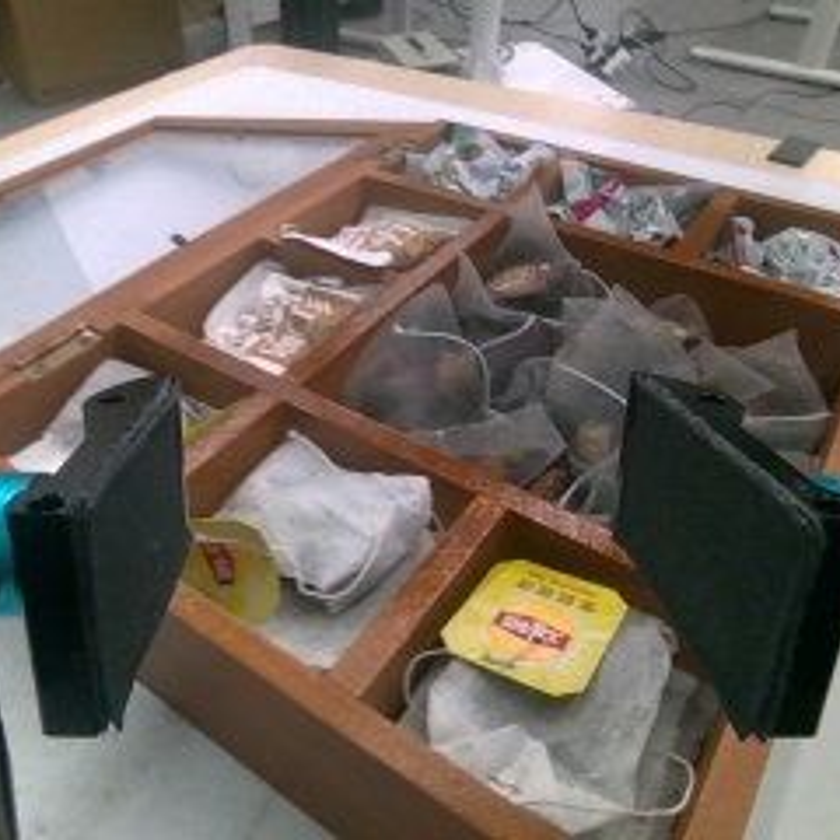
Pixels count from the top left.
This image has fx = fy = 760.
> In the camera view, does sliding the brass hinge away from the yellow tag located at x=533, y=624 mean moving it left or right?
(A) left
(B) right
A
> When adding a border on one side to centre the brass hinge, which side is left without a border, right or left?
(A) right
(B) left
A
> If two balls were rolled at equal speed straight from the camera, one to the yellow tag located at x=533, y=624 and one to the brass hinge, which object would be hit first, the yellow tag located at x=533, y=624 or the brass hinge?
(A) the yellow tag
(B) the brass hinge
A
